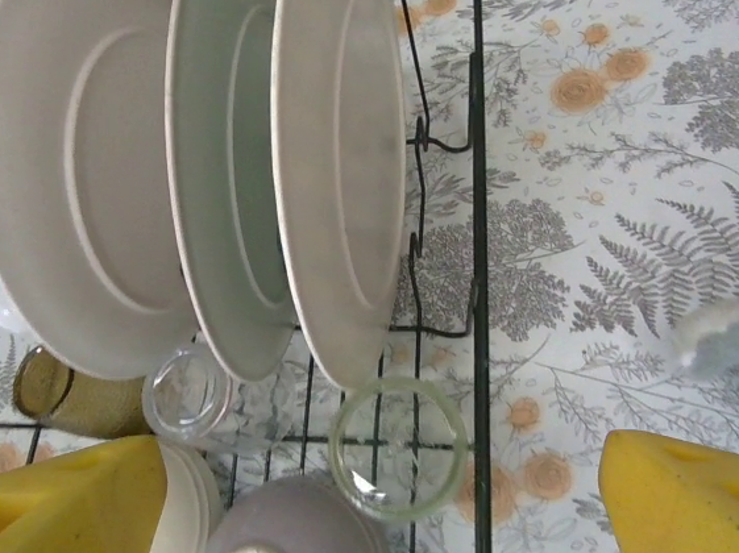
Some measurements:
Q1. What's the horizontal offset of the pale-green cup located at (398, 449) from the tool tip in this view?
A1. Something like 1.6 cm right.

Q2. How much more forward travel do the fingers need to be level with the pale-green cup located at (398, 449)?
A2. Roughly 19.2 cm.

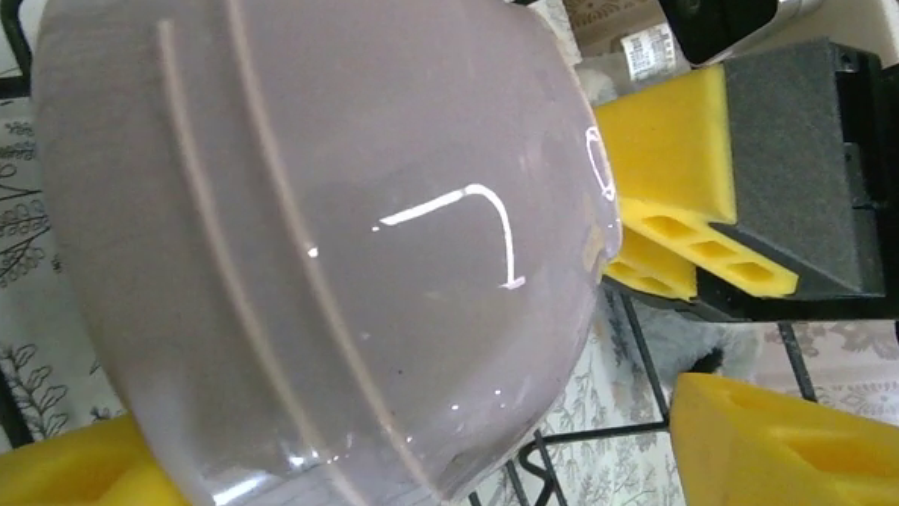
Q3. What's the horizontal offset of the bowl located at (328, 221) from the tool tip in this view?
A3. Something like 1.5 cm left.

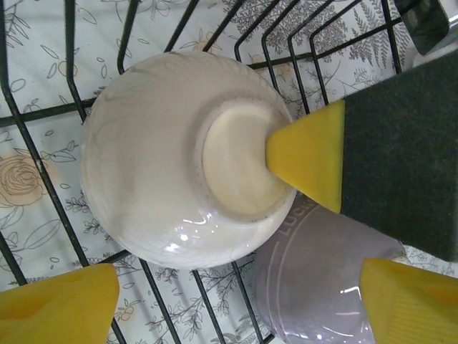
Q4. What's the horizontal offset of the lilac bowl located at (314, 287) from the tool tip in this view?
A4. Something like 4.6 cm right.

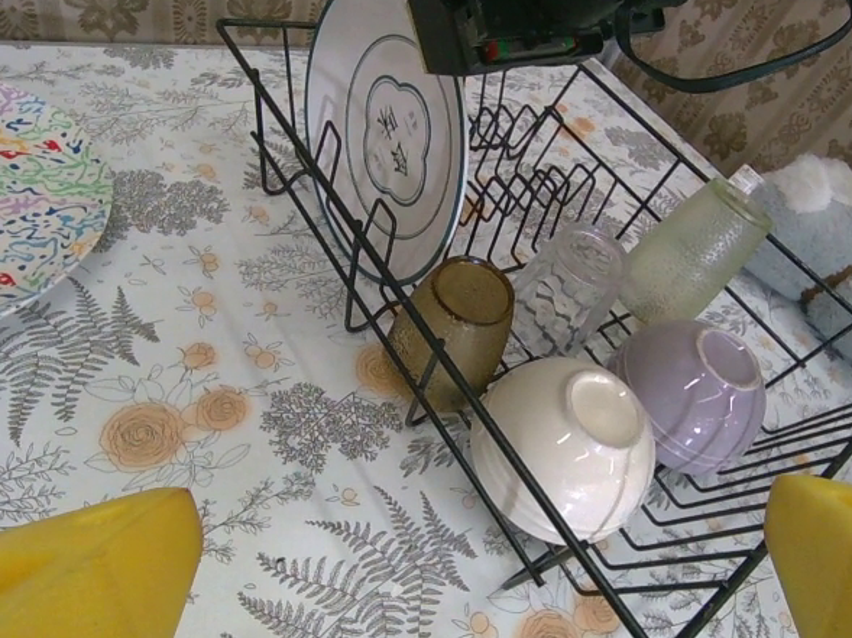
Q5. What's the horizontal offset of the pale-green cup located at (695, 252) from the tool tip in this view?
A5. Something like 16.9 cm right.

